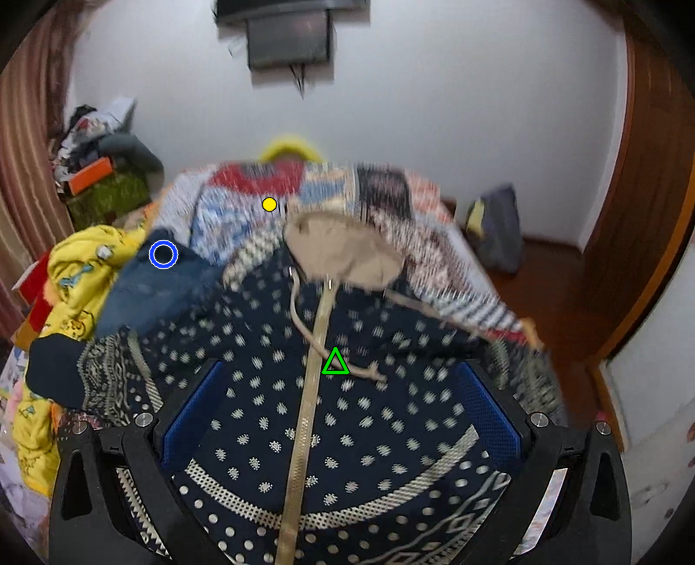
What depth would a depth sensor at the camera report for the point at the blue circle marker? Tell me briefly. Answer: Around 455 millimeters.
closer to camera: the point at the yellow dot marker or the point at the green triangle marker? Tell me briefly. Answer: The nearer one is the point at the green triangle marker.
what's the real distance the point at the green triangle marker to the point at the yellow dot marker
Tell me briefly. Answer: Around 467 millimeters.
